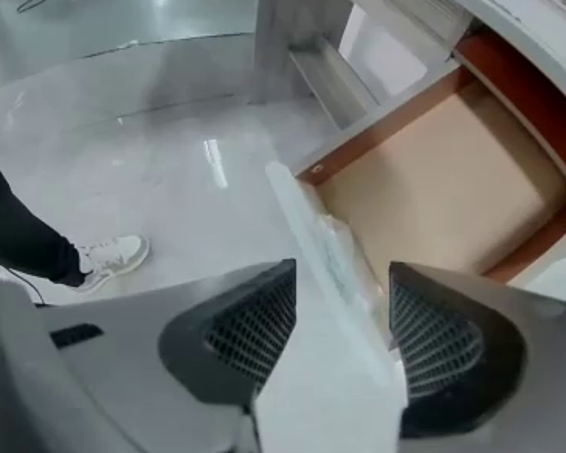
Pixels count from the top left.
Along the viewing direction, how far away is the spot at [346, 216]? 25.8 cm
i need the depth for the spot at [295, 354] 60.2 cm
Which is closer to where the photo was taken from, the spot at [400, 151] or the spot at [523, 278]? The spot at [523, 278]
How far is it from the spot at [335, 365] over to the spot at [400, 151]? 57.6 cm
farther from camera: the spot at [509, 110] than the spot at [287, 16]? No
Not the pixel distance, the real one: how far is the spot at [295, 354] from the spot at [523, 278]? 56.5 cm
